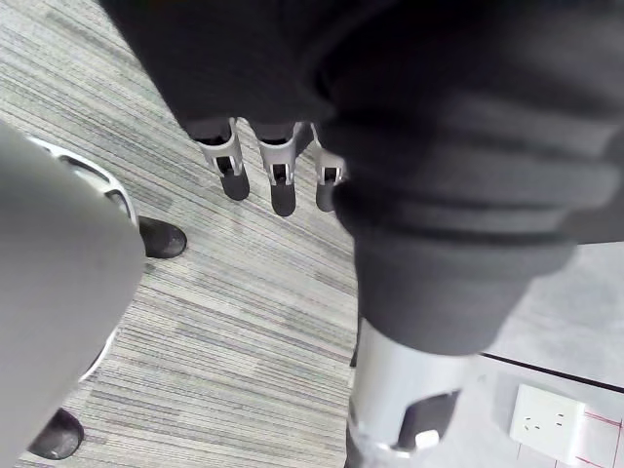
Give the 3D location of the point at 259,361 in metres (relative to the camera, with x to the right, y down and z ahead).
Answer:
(-0.126, 0.245, 0.619)

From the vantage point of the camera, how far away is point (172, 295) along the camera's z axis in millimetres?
554

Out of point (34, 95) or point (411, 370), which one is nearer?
point (411, 370)

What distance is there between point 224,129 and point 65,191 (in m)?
0.064

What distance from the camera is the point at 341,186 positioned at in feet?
0.253

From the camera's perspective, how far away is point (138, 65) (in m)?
0.526

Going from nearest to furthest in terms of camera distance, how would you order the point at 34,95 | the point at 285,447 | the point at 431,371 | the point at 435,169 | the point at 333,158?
the point at 435,169
the point at 431,371
the point at 333,158
the point at 34,95
the point at 285,447

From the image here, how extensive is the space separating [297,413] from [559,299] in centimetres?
54.9

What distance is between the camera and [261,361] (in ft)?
2.035

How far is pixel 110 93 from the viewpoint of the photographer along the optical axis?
1.669 ft

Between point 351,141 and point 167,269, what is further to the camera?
point 167,269

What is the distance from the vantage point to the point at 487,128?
0.051 meters

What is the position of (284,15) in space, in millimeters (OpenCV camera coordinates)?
(-7, -42, 54)

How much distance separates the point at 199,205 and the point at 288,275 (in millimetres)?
229

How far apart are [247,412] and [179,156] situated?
0.526m

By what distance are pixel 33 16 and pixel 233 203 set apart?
433 millimetres

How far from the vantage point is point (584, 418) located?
39.6 cm

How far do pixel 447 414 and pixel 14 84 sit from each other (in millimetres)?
708

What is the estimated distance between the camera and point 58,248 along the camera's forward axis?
10.5 centimetres

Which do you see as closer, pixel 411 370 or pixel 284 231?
pixel 411 370

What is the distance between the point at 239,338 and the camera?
603mm

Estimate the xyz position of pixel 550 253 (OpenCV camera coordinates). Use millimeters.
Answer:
(45, 2, 57)

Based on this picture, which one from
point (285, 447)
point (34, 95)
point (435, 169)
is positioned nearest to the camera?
point (435, 169)
